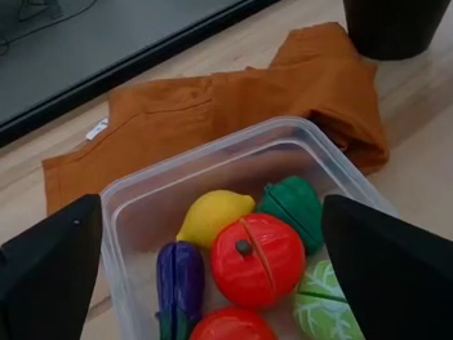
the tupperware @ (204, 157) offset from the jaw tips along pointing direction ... 187 millimeters.
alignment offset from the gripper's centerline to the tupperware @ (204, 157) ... 10 millimeters to the right, 57 millimeters down.
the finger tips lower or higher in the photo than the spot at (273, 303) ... Higher.
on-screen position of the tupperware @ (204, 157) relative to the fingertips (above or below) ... Above.
